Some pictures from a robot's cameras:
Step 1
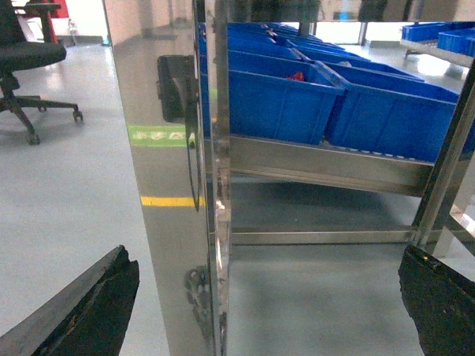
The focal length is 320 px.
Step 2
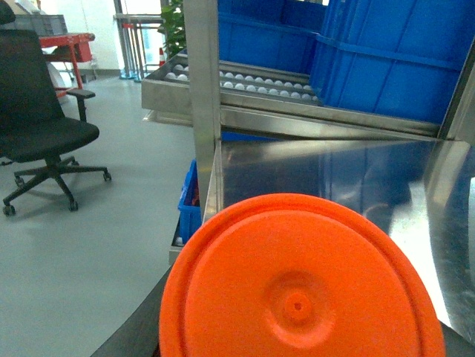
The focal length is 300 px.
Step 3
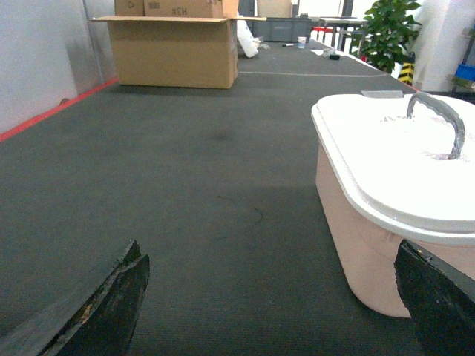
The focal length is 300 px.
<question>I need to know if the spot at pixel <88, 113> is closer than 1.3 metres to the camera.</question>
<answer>Yes</answer>
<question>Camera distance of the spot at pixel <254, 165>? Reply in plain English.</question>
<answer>0.617 metres, roughly.</answer>
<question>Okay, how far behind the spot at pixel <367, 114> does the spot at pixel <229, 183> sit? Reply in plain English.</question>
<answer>0.146 metres more distance.</answer>
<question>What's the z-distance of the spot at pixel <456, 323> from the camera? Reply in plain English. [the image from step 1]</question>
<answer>Approximately 0.076 metres.</answer>
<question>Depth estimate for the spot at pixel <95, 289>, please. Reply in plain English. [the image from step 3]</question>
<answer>I'd say 0.073 metres.</answer>
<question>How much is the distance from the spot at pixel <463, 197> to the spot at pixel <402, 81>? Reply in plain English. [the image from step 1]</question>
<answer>Approximately 0.534 metres.</answer>
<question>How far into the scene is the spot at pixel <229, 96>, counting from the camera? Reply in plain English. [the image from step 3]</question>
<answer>1.096 metres from the camera.</answer>
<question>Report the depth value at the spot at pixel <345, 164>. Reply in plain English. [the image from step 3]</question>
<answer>Close to 0.305 metres.</answer>
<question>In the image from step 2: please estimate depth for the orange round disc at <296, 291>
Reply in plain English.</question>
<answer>About 0.066 metres from the camera.</answer>
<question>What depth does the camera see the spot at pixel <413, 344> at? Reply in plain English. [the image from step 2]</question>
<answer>Its depth is about 0.061 metres.</answer>
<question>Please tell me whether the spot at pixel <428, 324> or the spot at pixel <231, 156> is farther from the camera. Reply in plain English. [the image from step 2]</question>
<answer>That would be the spot at pixel <231, 156>.</answer>
